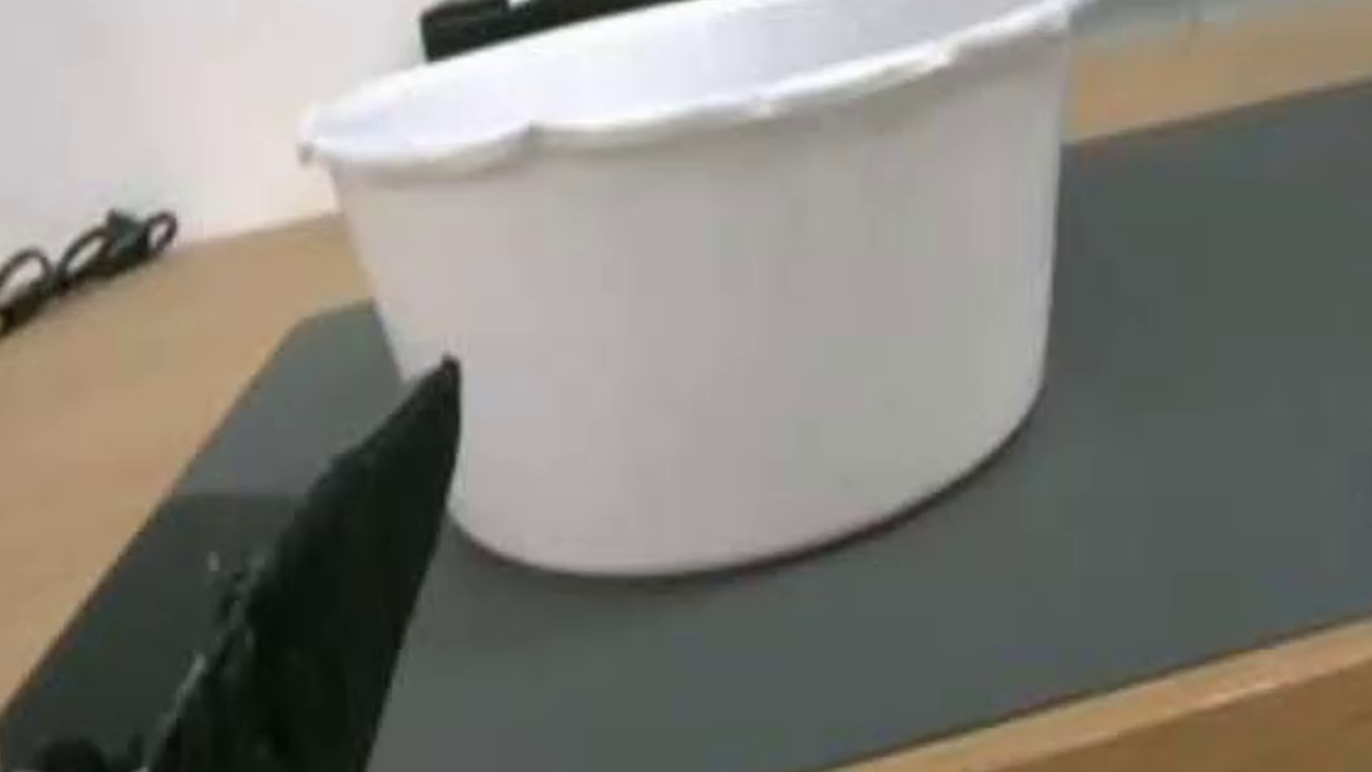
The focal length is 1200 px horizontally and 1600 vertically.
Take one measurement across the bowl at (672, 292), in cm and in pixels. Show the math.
True size ≈ 18.2 cm
Edges: (392, 354), (1057, 207)
Size in pixels = sqrt((1057 - 392)^2 + (354 - 207)^2) = 681 px
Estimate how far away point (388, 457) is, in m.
0.113
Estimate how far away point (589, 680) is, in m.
0.286
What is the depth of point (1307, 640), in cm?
25.8
